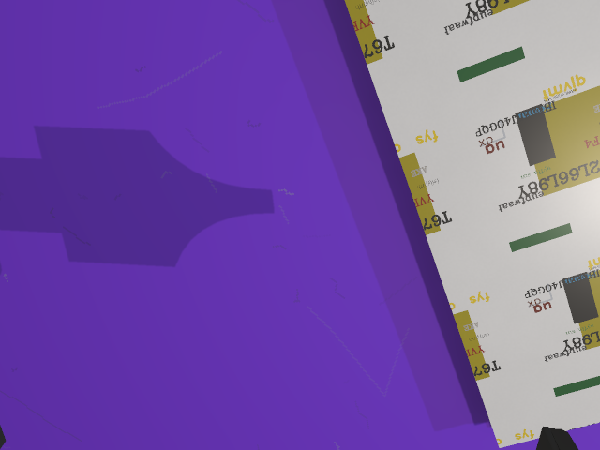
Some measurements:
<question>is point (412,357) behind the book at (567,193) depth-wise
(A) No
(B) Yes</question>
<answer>B</answer>
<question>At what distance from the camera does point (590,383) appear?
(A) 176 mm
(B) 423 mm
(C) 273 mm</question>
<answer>A</answer>
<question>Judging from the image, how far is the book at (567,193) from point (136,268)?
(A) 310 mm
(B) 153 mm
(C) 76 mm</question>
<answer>B</answer>
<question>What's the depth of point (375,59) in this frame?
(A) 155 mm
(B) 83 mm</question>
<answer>A</answer>
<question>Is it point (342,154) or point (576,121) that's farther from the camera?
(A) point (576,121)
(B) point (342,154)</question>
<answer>B</answer>
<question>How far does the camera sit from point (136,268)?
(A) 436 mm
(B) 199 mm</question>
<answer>B</answer>
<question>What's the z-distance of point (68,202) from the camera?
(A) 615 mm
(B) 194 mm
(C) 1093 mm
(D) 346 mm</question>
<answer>B</answer>
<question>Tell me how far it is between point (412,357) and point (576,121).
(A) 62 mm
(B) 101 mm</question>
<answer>B</answer>
